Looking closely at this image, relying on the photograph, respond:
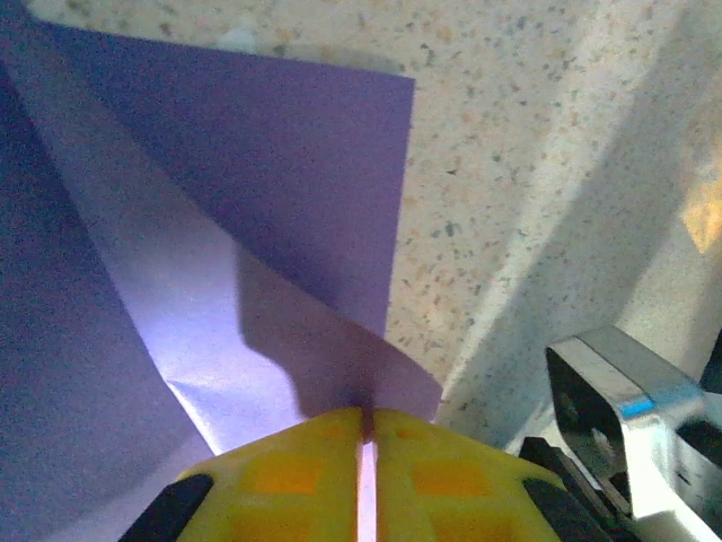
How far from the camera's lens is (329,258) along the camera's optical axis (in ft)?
0.334

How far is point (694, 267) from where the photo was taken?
0.338m

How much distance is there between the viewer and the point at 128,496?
87mm

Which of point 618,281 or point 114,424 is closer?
point 114,424

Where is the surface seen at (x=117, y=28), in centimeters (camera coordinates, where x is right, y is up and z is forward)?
(-3.4, 3.4, 6.2)

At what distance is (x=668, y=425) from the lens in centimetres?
10.6

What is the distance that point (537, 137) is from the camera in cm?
13.9

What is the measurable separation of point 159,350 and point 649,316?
317 mm

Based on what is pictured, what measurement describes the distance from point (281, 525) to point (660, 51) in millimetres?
219

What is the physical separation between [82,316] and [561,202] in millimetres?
154

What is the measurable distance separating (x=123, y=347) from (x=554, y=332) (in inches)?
6.92

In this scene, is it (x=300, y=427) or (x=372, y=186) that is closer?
(x=300, y=427)

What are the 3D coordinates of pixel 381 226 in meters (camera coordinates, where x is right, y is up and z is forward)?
(0.005, 0.011, 0.108)

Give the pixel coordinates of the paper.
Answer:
(227, 226)

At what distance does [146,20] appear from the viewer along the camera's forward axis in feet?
0.208

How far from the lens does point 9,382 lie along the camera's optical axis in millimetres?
68

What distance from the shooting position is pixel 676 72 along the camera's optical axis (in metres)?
0.196

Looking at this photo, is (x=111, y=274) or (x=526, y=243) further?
(x=526, y=243)
